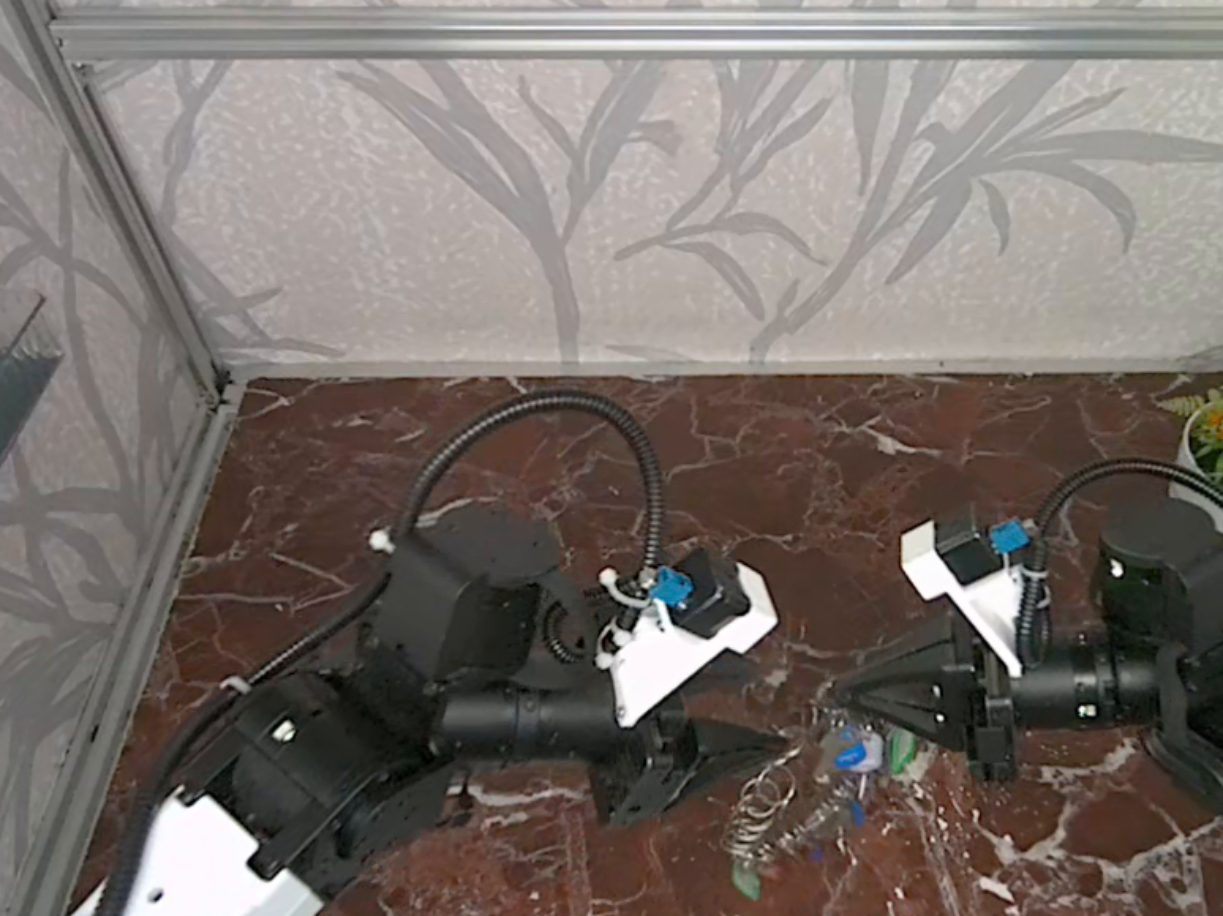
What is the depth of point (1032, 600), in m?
0.62
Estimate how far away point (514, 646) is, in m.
0.52
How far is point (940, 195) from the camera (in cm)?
113.2
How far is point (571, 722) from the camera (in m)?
0.56
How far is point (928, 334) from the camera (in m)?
1.26
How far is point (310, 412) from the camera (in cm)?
121.3
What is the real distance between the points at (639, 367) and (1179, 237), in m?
0.57
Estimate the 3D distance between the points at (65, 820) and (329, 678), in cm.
61.3
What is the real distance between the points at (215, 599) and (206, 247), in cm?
35.5
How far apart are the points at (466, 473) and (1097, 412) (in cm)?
65.1
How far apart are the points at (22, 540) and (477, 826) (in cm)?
44.9
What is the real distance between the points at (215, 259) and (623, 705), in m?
0.82
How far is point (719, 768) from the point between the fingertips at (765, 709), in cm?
4.6
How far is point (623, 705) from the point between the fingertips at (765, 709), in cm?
10.2
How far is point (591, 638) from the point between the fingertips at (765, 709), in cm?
10.5
